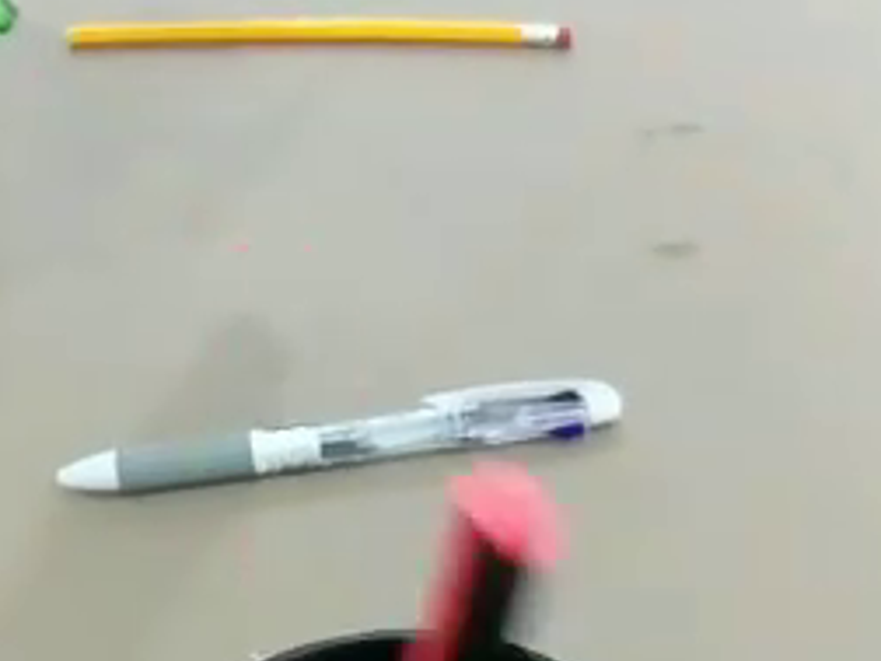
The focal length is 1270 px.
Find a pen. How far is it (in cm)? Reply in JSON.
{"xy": [501, 414], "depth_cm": 31.3}
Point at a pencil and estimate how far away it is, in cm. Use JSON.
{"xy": [354, 29], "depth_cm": 43.3}
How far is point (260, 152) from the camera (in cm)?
40.1
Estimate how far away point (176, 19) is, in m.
0.460
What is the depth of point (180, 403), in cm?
33.7
